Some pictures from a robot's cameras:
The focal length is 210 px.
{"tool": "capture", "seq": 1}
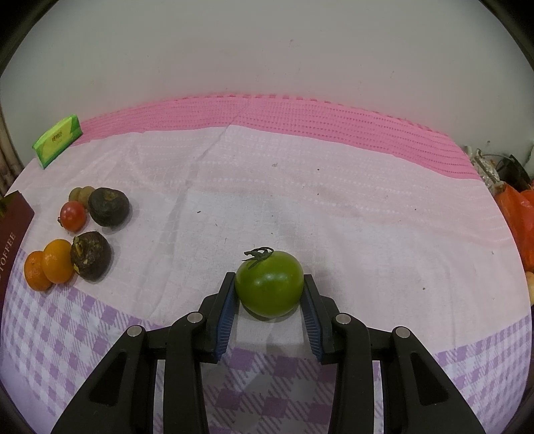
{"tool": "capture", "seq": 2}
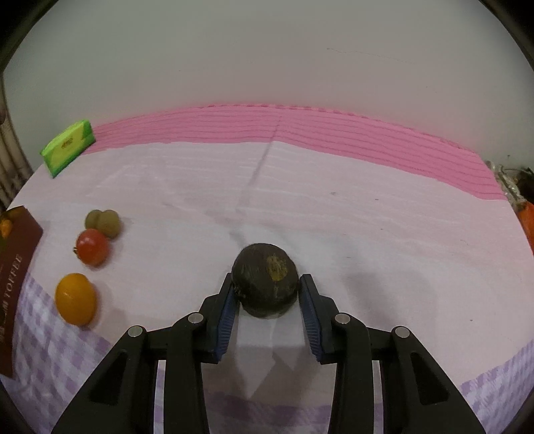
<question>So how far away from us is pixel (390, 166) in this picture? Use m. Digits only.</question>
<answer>0.217</answer>
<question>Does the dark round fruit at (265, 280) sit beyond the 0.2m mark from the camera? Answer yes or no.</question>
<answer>no</answer>
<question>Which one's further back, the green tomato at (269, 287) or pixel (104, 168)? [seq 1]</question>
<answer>pixel (104, 168)</answer>
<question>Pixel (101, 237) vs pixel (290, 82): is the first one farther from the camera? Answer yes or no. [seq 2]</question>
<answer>no</answer>
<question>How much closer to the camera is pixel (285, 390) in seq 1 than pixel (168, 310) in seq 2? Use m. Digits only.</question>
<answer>0.027</answer>
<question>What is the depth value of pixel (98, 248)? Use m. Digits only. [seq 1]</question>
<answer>0.116</answer>
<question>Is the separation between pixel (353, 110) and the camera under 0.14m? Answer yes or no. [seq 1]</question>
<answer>no</answer>
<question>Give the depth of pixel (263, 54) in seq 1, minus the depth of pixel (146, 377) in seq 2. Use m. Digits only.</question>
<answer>0.226</answer>
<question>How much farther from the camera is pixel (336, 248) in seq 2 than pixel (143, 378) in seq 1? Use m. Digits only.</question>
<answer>0.095</answer>
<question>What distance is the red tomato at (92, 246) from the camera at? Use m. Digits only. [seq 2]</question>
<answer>0.118</answer>
